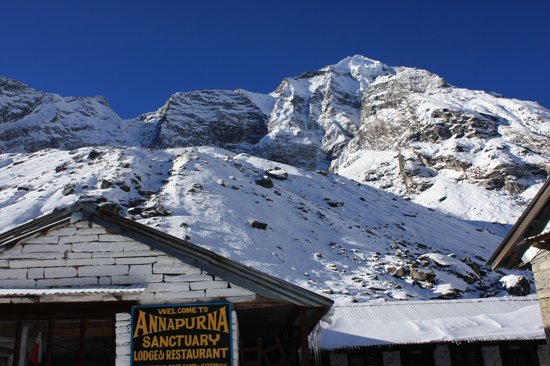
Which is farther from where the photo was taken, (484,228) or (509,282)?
(484,228)

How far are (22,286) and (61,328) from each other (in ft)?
3.24

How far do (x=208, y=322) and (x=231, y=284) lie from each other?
2.30ft

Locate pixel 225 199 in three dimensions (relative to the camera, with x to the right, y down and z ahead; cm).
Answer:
(-470, 159, 3125)

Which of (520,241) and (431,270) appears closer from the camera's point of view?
(520,241)

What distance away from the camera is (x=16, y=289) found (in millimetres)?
5281

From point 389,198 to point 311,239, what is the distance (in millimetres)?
24653

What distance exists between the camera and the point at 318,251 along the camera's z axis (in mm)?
25438

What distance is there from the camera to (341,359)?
10828 mm

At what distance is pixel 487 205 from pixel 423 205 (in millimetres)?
10403

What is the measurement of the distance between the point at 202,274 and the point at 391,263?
21.2m

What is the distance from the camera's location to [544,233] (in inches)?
224

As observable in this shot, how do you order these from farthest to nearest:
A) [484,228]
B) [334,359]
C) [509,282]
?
[484,228] → [509,282] → [334,359]

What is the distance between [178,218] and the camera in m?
25.8

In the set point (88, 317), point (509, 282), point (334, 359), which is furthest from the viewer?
point (509, 282)

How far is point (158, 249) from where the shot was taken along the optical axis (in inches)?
229

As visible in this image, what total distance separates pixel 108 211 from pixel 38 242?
48.5 inches

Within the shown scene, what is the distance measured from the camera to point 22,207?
89.1ft

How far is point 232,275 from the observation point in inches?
224

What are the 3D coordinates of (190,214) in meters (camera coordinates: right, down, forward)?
(-6.88, 2.59, 26.97)

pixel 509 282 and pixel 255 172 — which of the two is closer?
pixel 509 282

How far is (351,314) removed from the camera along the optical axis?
1289 cm

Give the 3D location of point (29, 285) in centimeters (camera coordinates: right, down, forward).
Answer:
(-414, 173, 556)
